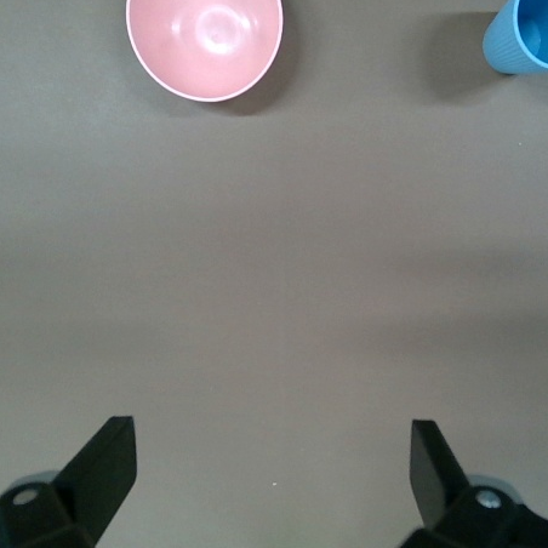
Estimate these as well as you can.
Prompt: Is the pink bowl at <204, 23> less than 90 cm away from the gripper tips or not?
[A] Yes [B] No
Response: A

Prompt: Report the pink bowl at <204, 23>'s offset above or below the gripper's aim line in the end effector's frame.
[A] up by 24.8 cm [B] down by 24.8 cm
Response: A

